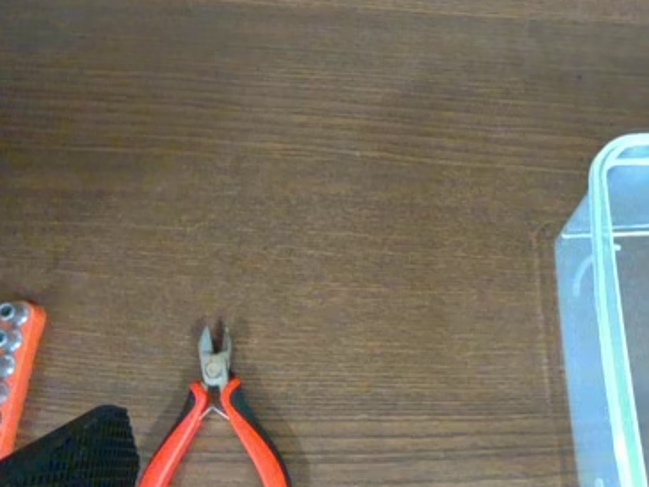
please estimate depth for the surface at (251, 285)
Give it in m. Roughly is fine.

around 0.32 m

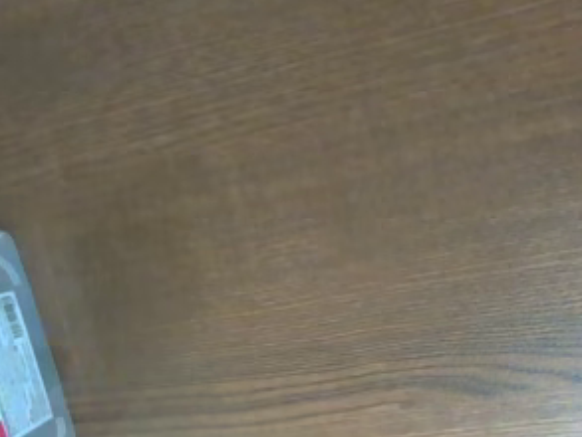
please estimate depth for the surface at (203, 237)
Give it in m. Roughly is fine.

around 0.39 m

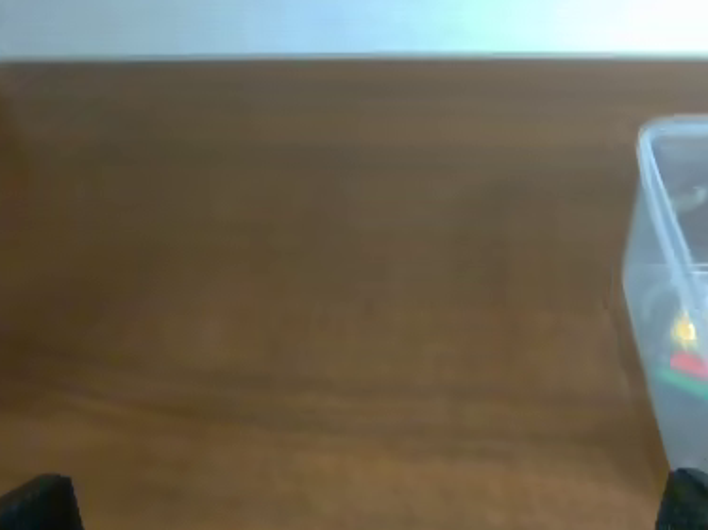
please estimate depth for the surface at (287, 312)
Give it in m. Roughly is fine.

around 0.38 m

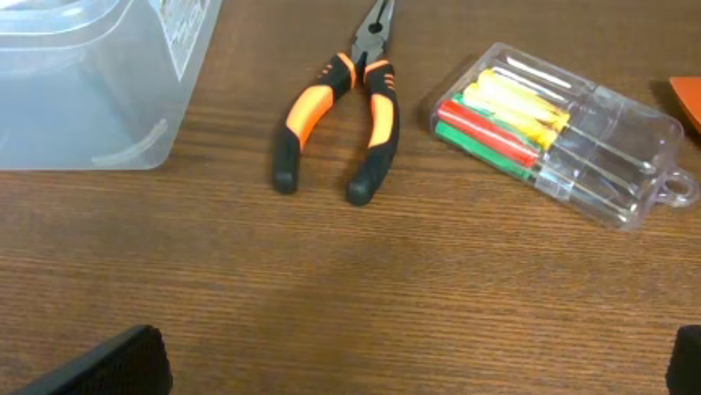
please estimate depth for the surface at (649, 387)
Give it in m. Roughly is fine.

around 0.20 m

